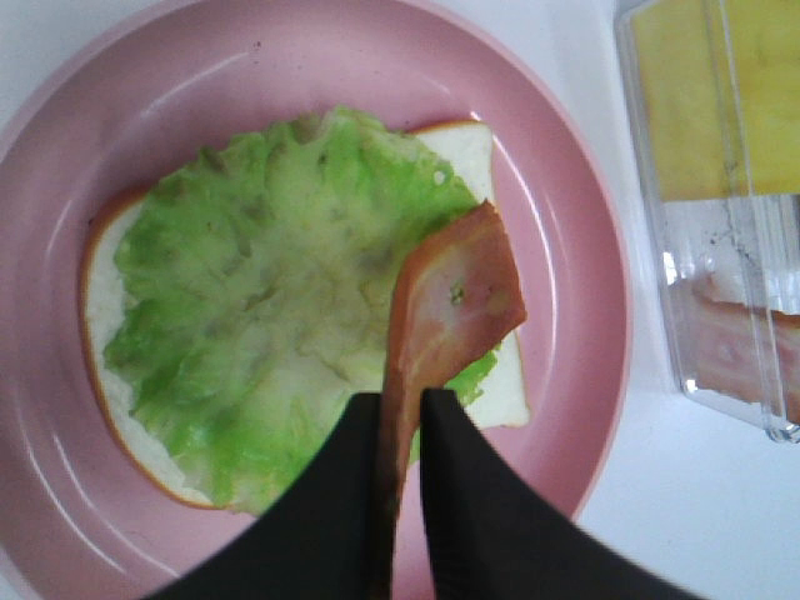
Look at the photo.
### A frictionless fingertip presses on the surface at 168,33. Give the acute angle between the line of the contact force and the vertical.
63 deg

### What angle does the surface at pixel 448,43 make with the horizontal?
61 deg

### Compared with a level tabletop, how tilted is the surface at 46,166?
50 deg

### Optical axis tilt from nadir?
27 deg

